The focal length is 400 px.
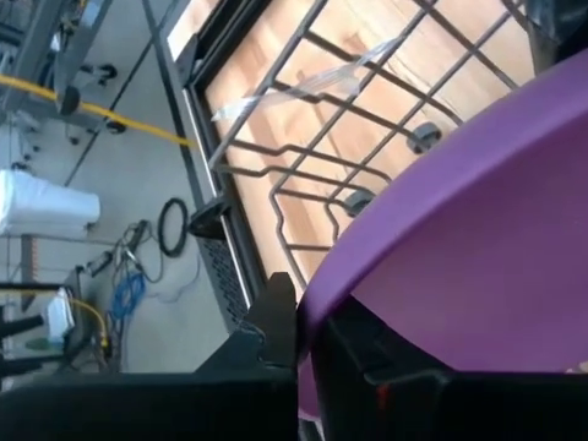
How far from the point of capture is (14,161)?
3.909m

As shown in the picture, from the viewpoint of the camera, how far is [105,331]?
95.38 inches

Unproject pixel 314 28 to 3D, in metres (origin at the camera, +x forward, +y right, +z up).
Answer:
(0.446, 0.022, 0.214)

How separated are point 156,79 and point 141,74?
22.7 cm

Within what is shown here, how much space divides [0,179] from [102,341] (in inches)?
47.22

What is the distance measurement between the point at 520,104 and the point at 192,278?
1964 mm

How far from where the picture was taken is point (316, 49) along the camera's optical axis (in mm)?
440

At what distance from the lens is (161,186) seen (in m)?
2.209

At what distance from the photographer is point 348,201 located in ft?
1.211

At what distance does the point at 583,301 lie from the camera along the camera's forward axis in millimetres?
152

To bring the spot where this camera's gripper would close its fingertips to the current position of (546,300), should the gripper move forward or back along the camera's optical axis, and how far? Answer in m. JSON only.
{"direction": "forward", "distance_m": 0.038}

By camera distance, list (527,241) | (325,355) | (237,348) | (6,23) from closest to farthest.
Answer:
1. (237,348)
2. (325,355)
3. (527,241)
4. (6,23)

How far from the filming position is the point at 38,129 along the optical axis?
12.774 feet

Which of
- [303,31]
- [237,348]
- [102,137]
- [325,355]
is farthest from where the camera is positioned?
[102,137]

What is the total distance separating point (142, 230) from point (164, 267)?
1.081ft

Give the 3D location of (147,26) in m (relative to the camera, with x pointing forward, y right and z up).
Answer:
(2.611, -0.986, 1.305)

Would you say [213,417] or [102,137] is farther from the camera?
[102,137]

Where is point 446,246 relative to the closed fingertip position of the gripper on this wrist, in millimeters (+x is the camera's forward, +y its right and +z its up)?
(11, 41, 12)

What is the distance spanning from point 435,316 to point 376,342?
3.04 inches

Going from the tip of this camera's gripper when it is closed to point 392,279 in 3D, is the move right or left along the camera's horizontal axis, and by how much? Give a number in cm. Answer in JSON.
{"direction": "right", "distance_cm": 2.6}

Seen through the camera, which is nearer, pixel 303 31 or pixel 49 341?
pixel 303 31

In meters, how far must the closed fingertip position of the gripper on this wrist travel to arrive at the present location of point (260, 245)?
0.348

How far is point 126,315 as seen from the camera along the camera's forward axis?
2308 mm

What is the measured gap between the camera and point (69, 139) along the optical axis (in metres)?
3.299

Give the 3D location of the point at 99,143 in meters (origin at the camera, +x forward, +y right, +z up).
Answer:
(2.882, -1.454, 0.572)

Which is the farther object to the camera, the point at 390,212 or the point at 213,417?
the point at 390,212

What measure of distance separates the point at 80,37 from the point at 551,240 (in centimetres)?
279.0
